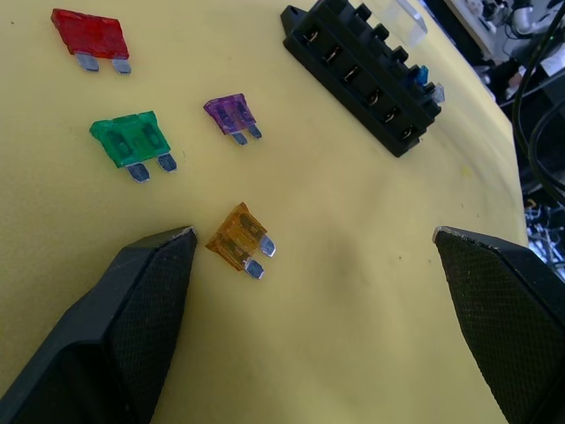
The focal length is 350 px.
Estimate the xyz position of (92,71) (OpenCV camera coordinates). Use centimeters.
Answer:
(-5.8, -4.1, 10.5)

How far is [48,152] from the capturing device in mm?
86

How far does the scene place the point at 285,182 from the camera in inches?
5.23

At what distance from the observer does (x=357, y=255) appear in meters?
0.137

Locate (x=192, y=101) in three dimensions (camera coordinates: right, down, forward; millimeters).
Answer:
(-32, -38, 125)

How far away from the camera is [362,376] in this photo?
0.109 metres

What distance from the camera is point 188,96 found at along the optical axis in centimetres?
12.5

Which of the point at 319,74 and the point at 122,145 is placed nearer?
the point at 122,145

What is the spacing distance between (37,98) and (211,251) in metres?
0.062

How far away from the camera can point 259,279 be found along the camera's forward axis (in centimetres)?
10.5

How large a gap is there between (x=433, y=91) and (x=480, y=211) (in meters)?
0.104

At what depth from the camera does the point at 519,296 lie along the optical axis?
0.210 feet

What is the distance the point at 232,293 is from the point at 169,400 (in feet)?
0.102

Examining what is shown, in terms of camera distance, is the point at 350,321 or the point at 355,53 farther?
the point at 355,53

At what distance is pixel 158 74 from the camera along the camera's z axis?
0.398 ft

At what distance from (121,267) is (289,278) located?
55 mm

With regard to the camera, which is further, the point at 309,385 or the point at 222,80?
the point at 222,80
